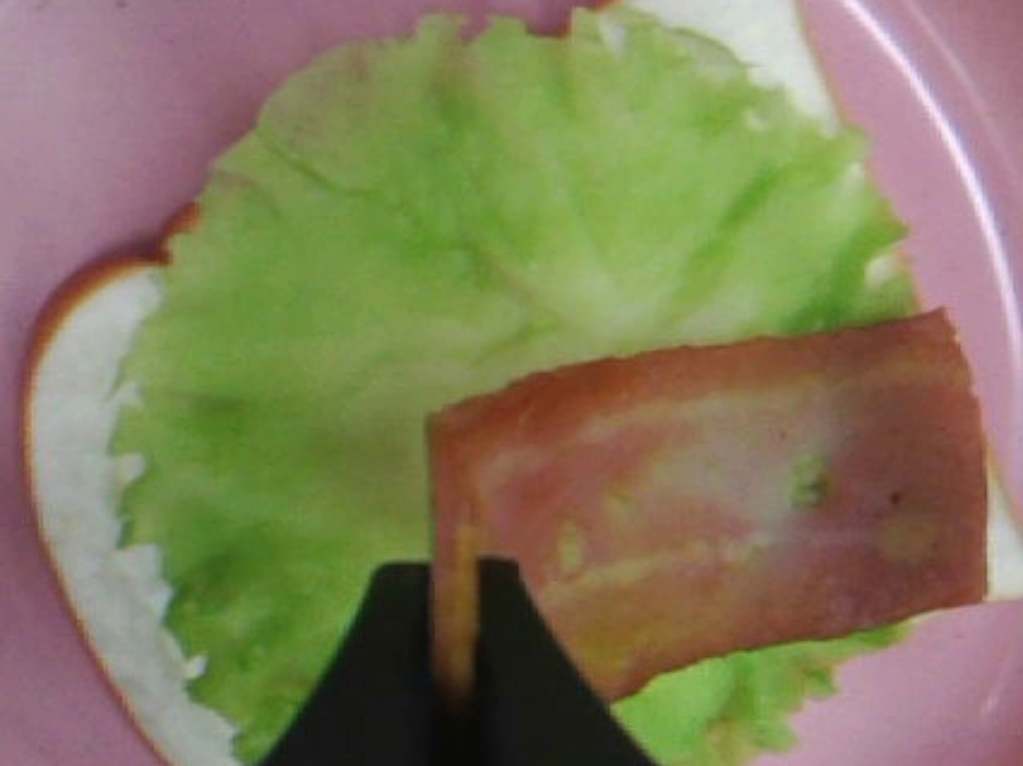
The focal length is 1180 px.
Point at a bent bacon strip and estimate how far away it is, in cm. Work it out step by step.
Pixel: (700, 503)
Edges: (679, 350), (725, 651)
Size in pixels = sqrt((725 - 679)**2 + (651 - 350)**2) = 304 px
Real size ~ 3.8 cm
Depth = focal length * real size / size in pixels = 1180 * 3.8 / 304 = 14.8 cm
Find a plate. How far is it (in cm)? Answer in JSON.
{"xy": [22, 78], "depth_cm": 16.9}
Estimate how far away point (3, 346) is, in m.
0.17
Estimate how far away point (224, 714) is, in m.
0.16
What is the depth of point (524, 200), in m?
0.16
